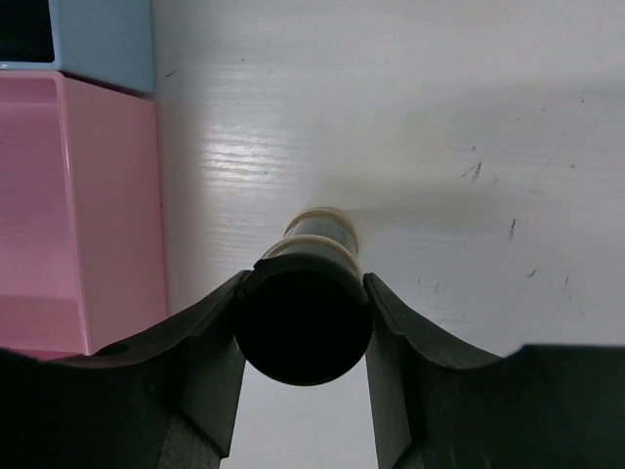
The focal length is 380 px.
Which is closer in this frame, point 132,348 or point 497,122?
point 132,348

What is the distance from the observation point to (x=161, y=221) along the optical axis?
213 mm

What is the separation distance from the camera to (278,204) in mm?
207

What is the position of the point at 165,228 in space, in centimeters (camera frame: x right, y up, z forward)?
(-8.7, 0.2, 21.3)

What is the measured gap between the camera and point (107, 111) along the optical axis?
0.516 feet

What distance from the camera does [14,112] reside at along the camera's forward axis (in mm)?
200

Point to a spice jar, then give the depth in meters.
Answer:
(305, 321), 0.112 meters

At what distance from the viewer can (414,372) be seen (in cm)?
6.1

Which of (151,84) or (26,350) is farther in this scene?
(26,350)

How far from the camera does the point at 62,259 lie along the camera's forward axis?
21.6 centimetres

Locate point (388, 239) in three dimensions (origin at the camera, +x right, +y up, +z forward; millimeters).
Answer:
(36, -4, 208)

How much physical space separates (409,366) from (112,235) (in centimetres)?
14.9

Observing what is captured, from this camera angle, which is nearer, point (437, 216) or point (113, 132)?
point (113, 132)

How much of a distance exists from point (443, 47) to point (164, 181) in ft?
0.526

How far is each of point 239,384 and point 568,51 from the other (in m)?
0.211

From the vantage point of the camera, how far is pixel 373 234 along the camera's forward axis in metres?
0.208

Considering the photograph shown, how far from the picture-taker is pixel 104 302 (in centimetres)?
16.5

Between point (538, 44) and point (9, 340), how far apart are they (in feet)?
1.103
